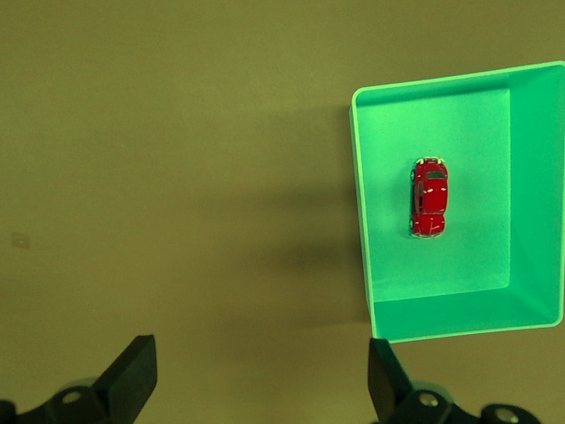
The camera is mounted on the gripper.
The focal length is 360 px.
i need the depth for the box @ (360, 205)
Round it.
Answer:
The camera sees the box @ (360, 205) at a depth of 0.45 meters.
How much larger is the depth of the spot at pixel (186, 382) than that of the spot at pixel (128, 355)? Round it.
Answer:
Taking the spot at pixel (128, 355) as the reference, the spot at pixel (186, 382) is farther away by 0.47 meters.
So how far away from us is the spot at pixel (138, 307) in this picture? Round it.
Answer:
In this image, the depth of the spot at pixel (138, 307) is roughly 0.58 meters.
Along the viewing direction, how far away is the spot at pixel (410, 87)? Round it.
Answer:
The range from the camera to the spot at pixel (410, 87) is 0.41 meters.
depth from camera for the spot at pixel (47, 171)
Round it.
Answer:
The spot at pixel (47, 171) sits 0.55 meters from the camera.
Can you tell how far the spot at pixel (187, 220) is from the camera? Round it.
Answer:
The camera is separated from the spot at pixel (187, 220) by 0.55 meters.
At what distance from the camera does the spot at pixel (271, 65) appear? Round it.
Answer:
The spot at pixel (271, 65) sits 0.50 meters from the camera.
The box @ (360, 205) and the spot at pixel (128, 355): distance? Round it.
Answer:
The spot at pixel (128, 355) lies at a distance from the box @ (360, 205) of about 0.36 meters.
